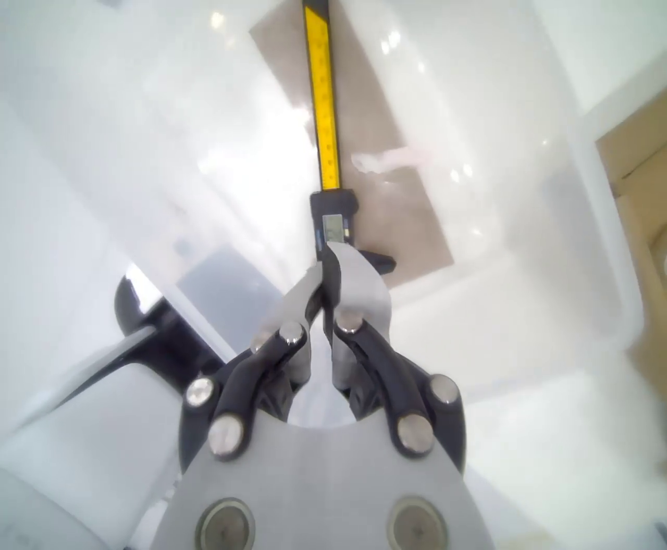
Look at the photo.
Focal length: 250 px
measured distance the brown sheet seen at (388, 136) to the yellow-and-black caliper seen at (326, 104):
4.7 cm
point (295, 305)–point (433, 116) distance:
15.5 cm
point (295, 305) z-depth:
10.0 cm
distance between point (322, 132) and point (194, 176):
11.7 cm
